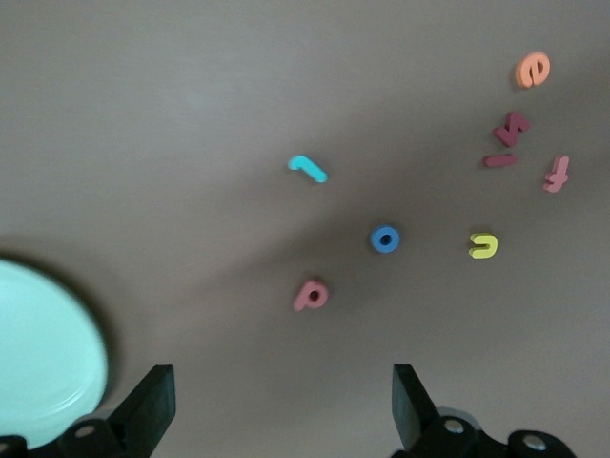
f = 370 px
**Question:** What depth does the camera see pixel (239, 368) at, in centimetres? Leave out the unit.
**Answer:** 37.5

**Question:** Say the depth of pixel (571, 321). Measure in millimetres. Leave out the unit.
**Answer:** 393

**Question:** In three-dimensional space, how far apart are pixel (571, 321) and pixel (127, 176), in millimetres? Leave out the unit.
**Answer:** 467

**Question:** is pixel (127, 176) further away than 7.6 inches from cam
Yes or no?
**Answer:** yes

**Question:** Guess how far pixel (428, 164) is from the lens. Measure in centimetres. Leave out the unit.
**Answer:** 33.3

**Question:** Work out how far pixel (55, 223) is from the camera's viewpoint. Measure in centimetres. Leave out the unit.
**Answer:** 32.0

